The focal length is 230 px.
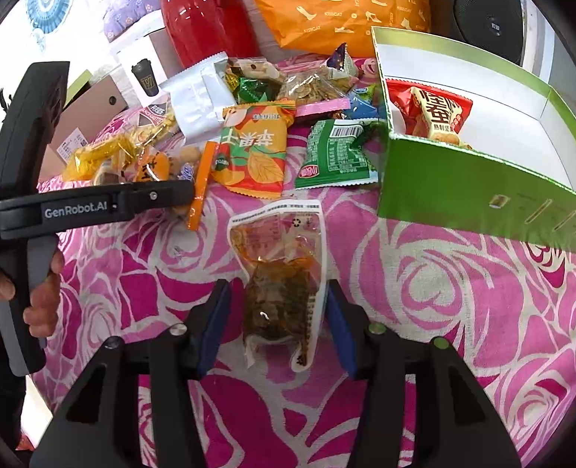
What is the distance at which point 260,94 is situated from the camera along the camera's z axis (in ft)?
0.607

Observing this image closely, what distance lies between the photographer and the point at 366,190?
14.6 centimetres

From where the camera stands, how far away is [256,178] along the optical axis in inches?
6.48

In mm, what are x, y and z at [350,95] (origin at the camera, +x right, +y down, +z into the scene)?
(56, -117, 166)

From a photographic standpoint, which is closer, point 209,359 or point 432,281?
point 209,359

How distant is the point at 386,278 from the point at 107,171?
26.4 centimetres

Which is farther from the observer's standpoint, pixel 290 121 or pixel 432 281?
pixel 290 121

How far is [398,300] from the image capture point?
0.108 m

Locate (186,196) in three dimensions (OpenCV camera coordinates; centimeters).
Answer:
(-7.0, -2.6, 14.7)

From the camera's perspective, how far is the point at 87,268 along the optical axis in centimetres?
15.7

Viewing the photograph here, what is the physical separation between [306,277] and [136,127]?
275 millimetres

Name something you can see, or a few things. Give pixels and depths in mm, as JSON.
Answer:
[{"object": "green box", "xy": [453, 178], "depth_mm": 87}, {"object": "brown meat snack packet", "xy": [279, 286], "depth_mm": 99}, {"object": "red snack packet", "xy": [438, 108], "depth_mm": 110}]

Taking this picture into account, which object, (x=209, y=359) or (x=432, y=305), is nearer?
(x=209, y=359)

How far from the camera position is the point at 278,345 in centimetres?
10.8

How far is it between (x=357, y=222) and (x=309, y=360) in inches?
3.30

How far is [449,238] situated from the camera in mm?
120

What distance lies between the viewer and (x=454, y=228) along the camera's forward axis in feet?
0.397

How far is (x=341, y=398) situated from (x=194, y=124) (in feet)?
0.782
